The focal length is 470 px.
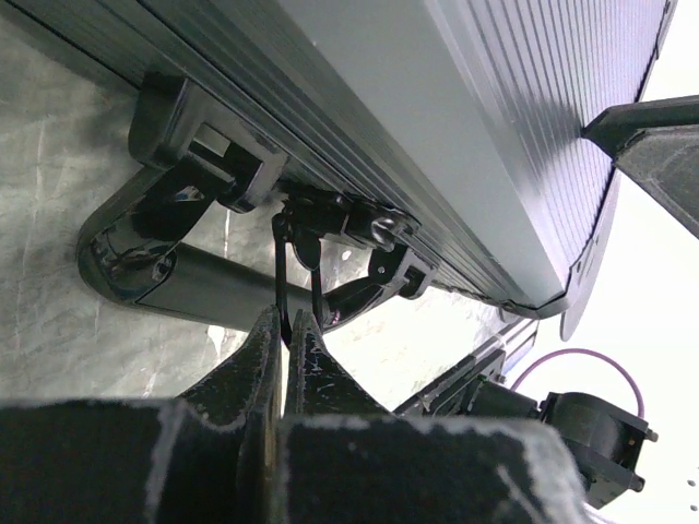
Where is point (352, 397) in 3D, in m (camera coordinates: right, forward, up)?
(0.000, 0.080, -0.023)

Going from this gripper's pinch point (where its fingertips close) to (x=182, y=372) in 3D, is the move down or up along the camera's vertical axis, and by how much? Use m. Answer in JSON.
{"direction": "down", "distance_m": 0.025}

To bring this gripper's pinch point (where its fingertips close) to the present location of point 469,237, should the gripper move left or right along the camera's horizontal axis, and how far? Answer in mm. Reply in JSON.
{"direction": "right", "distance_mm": 55}

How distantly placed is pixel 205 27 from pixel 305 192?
0.082 meters

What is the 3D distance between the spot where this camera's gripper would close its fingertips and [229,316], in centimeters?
3.2

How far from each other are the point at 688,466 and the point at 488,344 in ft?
0.655

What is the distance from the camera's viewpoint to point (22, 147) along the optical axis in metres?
0.115

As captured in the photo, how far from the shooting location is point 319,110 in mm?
89

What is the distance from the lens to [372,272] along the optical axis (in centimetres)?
20.4

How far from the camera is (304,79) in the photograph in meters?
0.078

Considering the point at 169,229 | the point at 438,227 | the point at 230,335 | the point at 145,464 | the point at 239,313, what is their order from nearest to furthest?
the point at 145,464 < the point at 169,229 < the point at 438,227 < the point at 239,313 < the point at 230,335

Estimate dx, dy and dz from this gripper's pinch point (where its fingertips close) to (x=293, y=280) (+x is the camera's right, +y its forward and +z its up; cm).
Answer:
(-0.8, 6.7, 1.0)

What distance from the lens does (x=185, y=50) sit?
0.084 m

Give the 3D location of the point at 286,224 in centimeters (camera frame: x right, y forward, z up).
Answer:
(-2.2, 16.2, 1.3)

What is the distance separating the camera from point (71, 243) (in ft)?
0.432

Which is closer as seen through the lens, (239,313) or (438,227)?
(438,227)

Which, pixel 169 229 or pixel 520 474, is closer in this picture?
pixel 520 474

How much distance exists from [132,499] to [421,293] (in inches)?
7.85

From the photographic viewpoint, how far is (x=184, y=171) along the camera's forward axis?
10.9cm

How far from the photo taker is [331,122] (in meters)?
0.093

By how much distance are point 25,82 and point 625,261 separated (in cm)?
69.8

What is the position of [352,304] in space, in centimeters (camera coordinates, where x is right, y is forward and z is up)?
(0.1, 21.4, -1.9)

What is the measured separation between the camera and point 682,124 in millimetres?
177

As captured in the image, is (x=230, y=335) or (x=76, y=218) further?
(x=230, y=335)

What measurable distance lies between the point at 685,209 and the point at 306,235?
131 millimetres

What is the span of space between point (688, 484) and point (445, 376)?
20.1 cm

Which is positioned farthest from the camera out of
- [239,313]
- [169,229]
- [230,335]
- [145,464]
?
[230,335]
